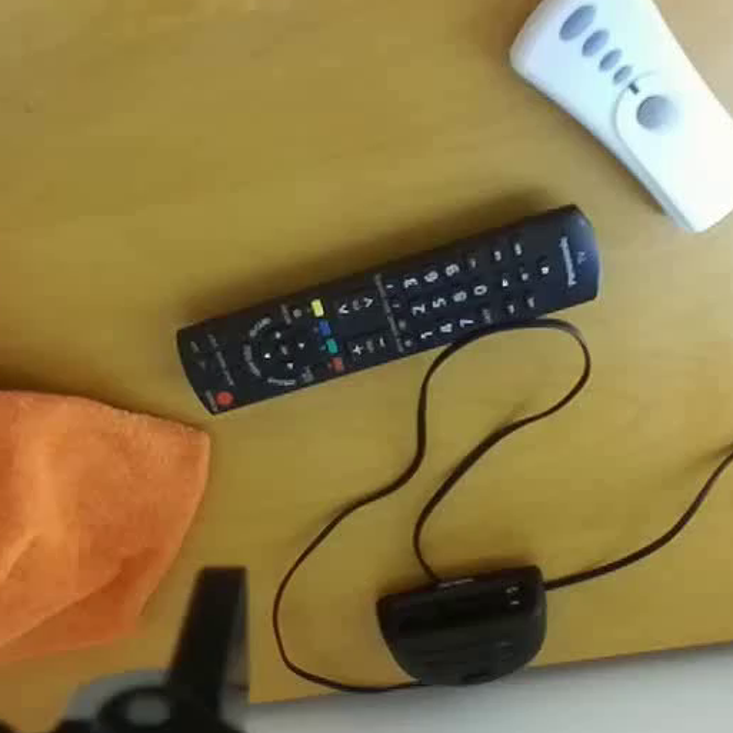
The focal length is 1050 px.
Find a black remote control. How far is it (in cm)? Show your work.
Pixel: (519, 270)
Opposite edges: (189, 376), (596, 247)
Size in pixels = √((596 - 189)² + (376 - 247)²) = 427 px
Actual size ≈ 21.1 cm
Depth = focal length · actual size / size in pixels = 1050 · 21.1 / 427 = 51.9 cm
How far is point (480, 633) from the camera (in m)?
0.61
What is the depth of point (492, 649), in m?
0.62
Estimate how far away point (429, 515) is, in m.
0.62
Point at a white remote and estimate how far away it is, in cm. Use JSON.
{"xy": [600, 59], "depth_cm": 44.9}
